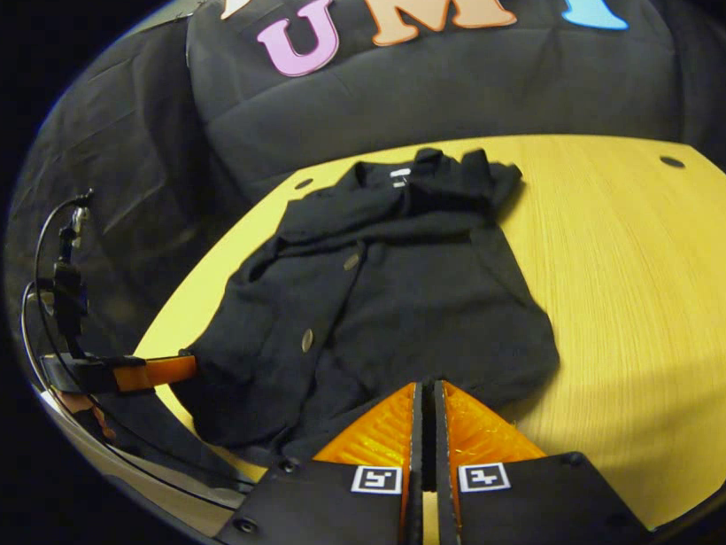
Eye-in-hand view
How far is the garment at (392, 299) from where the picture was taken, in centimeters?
26.6 cm.
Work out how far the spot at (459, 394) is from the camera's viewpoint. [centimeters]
11.7 cm.
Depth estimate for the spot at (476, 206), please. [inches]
12.2 in.
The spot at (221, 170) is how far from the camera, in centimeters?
104.8 cm.
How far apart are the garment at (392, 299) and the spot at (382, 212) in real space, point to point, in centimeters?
13.5 cm.
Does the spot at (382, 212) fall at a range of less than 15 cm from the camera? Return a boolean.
False
